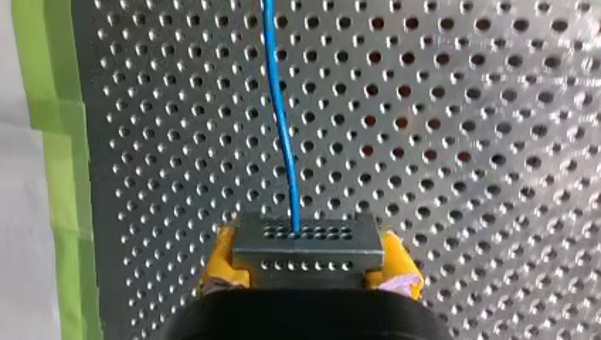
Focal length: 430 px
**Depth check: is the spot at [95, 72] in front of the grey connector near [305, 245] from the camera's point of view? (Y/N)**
N

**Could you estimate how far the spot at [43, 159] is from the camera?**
34.5 centimeters

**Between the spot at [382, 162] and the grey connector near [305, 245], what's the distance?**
17.9 centimeters

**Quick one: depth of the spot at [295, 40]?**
27.6 centimeters

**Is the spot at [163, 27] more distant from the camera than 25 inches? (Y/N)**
N

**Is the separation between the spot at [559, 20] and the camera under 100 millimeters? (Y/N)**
N

